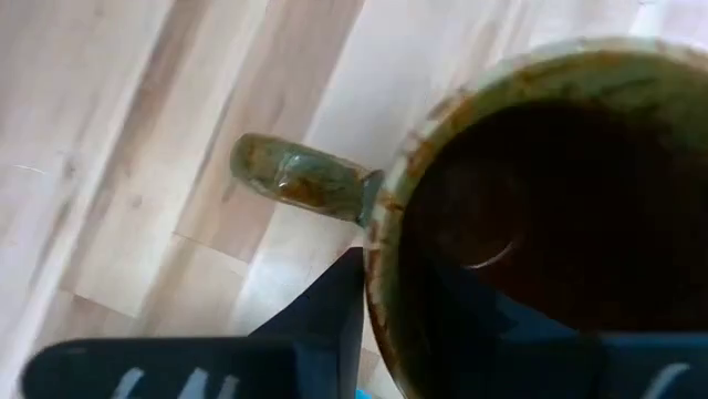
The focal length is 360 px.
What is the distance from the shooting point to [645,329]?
0.359 ft

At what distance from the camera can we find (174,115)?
0.184 metres

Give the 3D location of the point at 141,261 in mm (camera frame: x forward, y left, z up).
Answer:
(186, 114, -31)

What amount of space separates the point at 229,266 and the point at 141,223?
0.167ft

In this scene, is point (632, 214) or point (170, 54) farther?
point (170, 54)

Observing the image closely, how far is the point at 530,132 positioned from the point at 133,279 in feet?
0.656

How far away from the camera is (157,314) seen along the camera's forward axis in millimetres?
188

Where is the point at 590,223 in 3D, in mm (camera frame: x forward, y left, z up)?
(136, -88, -8)

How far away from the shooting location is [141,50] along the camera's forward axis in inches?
7.15

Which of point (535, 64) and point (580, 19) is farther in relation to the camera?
point (580, 19)

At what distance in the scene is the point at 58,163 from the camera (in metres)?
0.183

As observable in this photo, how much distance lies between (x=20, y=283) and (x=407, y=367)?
214mm

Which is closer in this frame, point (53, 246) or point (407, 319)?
point (407, 319)

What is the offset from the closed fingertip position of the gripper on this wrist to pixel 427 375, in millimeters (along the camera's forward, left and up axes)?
(-24, -6, -23)

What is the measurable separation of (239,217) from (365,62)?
104 millimetres

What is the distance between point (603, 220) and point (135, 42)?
8.97 inches

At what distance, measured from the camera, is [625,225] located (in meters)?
0.125

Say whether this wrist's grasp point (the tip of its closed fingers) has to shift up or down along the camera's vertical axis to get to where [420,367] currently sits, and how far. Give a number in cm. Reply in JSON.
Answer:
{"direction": "down", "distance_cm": 2.1}

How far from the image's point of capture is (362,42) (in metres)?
0.186

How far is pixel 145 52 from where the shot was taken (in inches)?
7.16

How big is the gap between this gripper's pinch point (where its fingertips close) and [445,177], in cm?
6.3

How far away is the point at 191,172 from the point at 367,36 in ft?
0.378

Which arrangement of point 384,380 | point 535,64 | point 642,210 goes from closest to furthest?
point 535,64 → point 642,210 → point 384,380

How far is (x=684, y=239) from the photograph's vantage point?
0.353 ft

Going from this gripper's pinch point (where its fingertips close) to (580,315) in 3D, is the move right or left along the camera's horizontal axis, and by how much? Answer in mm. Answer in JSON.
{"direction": "right", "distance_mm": 66}

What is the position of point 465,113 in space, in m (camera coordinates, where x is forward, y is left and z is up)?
(0.080, -0.023, 0.019)

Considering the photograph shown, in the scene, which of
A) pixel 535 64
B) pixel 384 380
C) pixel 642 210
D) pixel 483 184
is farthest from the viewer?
pixel 384 380
